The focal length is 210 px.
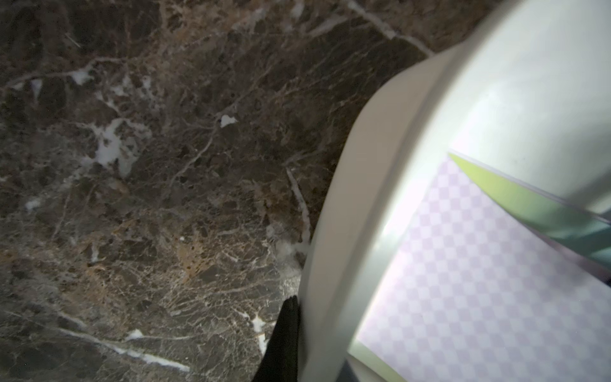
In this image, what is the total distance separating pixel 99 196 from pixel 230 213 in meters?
0.07

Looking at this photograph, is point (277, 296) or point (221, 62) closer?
point (221, 62)

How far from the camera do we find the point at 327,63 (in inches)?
4.37

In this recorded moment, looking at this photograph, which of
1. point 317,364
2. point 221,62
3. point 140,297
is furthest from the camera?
point 140,297

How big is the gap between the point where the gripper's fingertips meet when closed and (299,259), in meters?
0.04

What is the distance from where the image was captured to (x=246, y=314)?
13.8cm

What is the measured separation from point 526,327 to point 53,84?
11.15 inches

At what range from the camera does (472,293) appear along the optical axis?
0.12 metres

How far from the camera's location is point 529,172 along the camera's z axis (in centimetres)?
11.9

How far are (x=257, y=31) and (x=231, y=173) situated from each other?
2.72 inches

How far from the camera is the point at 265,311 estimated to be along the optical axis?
0.14 metres

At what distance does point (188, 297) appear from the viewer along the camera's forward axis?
13.4 centimetres

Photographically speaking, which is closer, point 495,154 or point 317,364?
point 317,364

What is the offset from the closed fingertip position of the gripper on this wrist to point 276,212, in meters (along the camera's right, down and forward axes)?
(-0.014, -0.036, 0.030)

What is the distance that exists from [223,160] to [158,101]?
43 millimetres

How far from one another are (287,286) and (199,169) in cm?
8.4

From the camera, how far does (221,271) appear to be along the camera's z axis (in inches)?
5.18

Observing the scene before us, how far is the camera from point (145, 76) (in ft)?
0.36

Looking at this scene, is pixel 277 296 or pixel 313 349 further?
pixel 277 296

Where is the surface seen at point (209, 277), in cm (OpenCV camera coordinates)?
(-5.6, 5.3, 13.2)

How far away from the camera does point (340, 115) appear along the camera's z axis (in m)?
0.12

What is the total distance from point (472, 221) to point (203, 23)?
0.17 metres

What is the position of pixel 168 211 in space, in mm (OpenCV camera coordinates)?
(-75, 14, 123)

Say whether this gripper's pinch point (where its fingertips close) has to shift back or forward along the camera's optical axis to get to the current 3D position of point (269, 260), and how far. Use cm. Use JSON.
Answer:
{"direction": "forward", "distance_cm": 3.6}

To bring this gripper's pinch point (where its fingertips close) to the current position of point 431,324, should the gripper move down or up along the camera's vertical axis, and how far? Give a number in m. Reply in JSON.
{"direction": "down", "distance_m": 0.022}

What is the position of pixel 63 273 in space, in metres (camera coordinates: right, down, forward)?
(-0.143, 0.050, 0.129)

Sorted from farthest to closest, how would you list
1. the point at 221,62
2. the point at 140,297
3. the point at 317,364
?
the point at 140,297 > the point at 221,62 > the point at 317,364
